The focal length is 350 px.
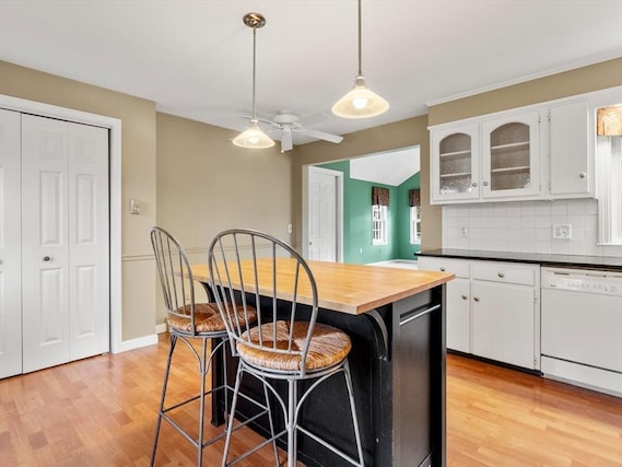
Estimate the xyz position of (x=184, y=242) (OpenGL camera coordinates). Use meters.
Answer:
(-1.47, -0.10, -3.99)

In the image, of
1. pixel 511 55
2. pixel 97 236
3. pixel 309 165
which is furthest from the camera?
pixel 309 165

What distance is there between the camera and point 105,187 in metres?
3.12

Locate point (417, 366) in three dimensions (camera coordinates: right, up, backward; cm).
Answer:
(46, -59, -154)

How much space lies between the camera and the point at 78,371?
2.77m

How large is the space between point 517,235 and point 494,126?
39.2 inches

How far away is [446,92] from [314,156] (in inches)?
87.0

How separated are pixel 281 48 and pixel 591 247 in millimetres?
2855

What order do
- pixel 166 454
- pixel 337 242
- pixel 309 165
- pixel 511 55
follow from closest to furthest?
1. pixel 166 454
2. pixel 511 55
3. pixel 309 165
4. pixel 337 242

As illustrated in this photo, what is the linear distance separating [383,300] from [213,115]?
3.43 meters

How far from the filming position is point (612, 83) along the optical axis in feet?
8.61

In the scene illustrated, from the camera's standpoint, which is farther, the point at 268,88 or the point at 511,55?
the point at 268,88

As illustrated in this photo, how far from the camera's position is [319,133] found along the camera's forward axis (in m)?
3.70

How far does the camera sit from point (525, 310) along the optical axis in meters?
2.69

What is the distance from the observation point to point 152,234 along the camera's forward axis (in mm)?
1803

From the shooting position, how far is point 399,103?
140 inches

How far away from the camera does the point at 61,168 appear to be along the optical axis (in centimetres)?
287

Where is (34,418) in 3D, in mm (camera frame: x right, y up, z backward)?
(-1680, -1121, -2074)

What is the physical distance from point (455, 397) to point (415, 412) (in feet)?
3.35

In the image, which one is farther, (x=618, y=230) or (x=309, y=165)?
(x=309, y=165)

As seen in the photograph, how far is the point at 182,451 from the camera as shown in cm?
179

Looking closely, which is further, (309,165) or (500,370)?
(309,165)

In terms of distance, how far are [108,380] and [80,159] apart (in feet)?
6.09
